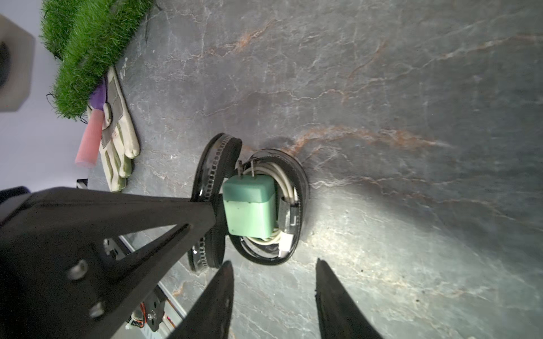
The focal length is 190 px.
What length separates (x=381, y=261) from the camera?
14.0cm

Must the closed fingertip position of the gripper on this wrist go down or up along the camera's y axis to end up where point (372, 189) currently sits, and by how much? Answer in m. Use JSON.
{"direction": "up", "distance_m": 0.033}

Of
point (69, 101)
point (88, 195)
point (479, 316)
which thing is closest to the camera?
point (88, 195)

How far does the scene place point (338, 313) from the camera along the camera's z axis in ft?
0.212

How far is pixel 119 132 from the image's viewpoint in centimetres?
33.1

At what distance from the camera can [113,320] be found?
0.261ft

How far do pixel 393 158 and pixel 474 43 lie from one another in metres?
0.072

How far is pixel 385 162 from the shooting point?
5.27 inches

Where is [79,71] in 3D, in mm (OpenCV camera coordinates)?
(-325, -146, 320)

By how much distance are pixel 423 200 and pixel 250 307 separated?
0.195 metres

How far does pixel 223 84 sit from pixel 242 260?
18.3cm

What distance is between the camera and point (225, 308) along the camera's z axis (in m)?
0.081

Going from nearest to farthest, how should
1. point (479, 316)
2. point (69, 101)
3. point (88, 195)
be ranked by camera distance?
point (88, 195) → point (479, 316) → point (69, 101)

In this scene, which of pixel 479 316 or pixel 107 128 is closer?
pixel 479 316

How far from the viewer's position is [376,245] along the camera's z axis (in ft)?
0.462

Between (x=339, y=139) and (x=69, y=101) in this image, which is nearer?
(x=339, y=139)

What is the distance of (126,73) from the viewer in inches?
12.57

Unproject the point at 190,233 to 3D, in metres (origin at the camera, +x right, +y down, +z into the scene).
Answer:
(-0.049, 0.038, 0.114)

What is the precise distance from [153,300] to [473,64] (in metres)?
0.441

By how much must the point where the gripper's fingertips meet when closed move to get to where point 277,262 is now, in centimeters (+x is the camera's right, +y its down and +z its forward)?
(0.3, 1.9, 4.9)

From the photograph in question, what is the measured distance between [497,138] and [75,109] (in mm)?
594

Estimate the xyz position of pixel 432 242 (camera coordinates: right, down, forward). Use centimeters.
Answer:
(10.4, 4.8, 12.3)

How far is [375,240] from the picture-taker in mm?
141

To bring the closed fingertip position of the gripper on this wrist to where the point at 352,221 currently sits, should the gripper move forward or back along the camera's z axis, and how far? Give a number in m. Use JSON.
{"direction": "forward", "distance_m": 0.053}

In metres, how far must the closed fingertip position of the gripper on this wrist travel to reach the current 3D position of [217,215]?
0.057

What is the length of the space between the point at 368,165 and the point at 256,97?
0.116 metres

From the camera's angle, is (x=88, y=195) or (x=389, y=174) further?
(x=389, y=174)
